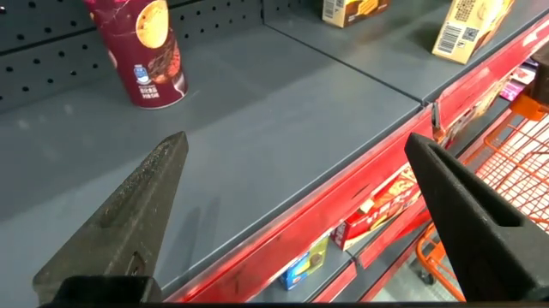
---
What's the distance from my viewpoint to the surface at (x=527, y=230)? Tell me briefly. Depth: 7.5 cm.
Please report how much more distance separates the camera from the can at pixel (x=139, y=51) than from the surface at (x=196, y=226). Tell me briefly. By about 4.3 cm.
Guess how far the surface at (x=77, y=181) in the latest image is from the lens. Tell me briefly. Somewhere near 25.6 cm.
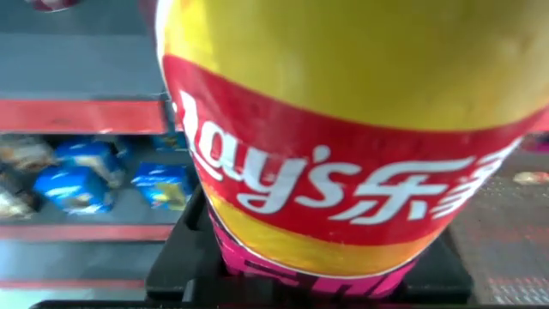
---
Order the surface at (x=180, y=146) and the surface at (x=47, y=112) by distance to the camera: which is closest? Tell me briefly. That's the surface at (x=47, y=112).
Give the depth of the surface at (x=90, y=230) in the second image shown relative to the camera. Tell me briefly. 47.4 cm, roughly.
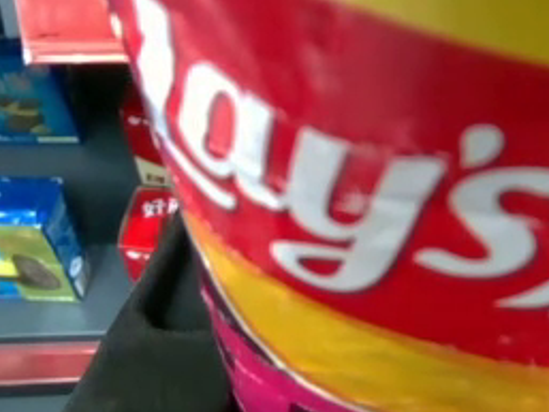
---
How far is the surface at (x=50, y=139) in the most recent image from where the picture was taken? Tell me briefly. 52.1 cm or so.
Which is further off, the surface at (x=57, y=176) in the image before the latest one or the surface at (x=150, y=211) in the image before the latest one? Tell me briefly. It would be the surface at (x=150, y=211) in the image before the latest one.
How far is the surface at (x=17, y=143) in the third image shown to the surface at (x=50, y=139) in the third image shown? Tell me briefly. 2.2 cm or so.
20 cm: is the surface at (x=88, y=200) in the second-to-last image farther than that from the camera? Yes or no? yes
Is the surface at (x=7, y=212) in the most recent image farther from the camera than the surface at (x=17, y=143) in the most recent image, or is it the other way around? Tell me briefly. The surface at (x=17, y=143) in the most recent image is further.
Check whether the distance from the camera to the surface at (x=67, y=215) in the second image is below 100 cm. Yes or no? yes
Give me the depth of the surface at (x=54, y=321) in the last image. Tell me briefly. About 46.8 cm from the camera.
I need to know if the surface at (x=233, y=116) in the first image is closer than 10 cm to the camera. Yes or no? no
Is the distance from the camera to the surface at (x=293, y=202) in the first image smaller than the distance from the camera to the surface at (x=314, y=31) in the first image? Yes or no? yes
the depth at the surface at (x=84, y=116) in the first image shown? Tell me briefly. That's 31.3 cm.
